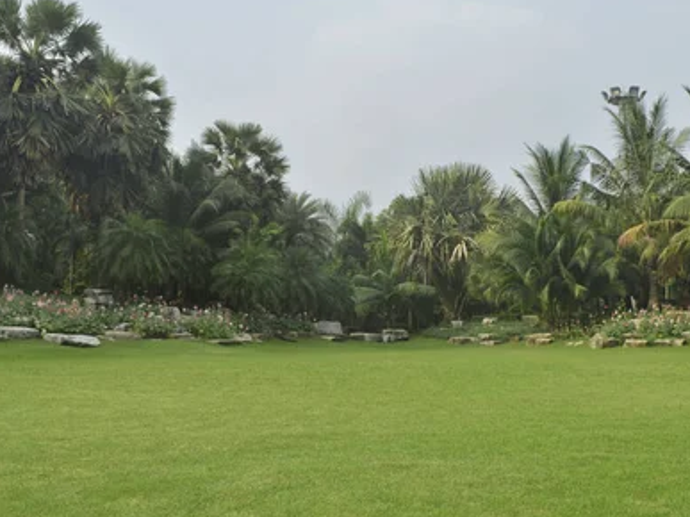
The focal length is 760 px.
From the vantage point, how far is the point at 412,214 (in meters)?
30.7

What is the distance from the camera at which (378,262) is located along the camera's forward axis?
96.8ft

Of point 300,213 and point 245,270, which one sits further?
point 300,213

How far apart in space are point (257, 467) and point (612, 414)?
310 cm

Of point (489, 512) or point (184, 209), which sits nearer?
point (489, 512)

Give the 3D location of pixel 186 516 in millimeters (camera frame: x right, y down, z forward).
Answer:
(-711, 1164, 3504)

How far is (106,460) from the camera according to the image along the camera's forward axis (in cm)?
465

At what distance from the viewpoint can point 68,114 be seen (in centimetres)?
2169

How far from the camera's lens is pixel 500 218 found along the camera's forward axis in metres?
23.4

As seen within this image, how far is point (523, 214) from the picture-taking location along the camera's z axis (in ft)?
76.3

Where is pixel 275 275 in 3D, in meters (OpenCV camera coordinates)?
(-1.90, 0.47, 21.30)

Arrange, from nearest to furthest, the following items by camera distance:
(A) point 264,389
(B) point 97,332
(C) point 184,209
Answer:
(A) point 264,389
(B) point 97,332
(C) point 184,209

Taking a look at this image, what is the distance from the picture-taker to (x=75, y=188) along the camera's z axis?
81.8ft

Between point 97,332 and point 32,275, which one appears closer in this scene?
point 97,332

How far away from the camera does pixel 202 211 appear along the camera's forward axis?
24.1 metres

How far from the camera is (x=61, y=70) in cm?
2278

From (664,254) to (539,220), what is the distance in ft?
13.5

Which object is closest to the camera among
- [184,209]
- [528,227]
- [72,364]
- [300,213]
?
[72,364]

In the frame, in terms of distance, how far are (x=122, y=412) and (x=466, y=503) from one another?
391 centimetres

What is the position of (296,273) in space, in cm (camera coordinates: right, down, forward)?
(-140, 45, 2268)

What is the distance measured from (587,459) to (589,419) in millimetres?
1484

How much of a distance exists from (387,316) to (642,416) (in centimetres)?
2113

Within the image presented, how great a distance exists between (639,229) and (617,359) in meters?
7.50
